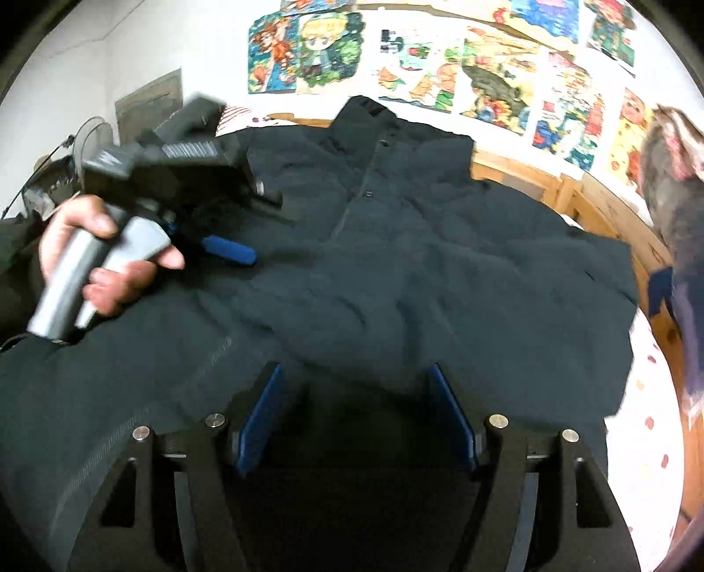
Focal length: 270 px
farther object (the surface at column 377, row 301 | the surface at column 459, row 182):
the surface at column 459, row 182
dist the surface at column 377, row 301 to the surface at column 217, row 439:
5.7 in
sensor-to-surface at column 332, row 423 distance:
5.3 in
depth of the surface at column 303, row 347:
6.6 in
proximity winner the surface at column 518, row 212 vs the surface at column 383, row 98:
the surface at column 518, row 212
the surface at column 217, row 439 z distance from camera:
2.6 in
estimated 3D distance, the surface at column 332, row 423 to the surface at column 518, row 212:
12.4 in
